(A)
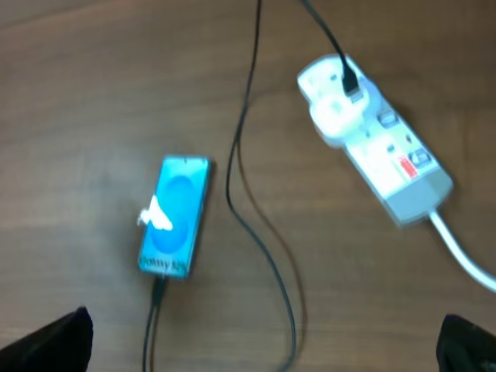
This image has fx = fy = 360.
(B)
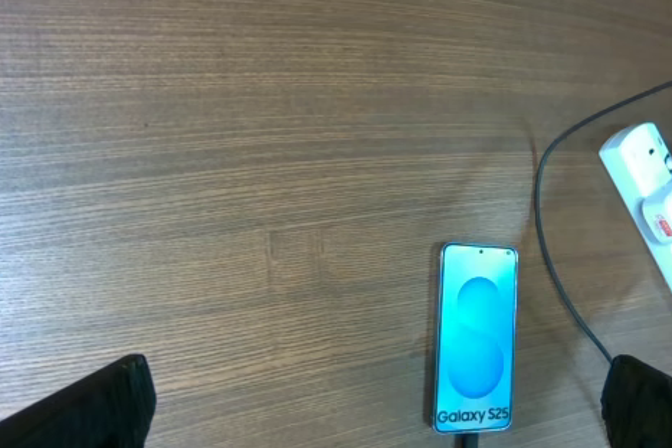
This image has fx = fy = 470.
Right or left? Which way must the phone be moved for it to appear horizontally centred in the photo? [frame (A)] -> Right
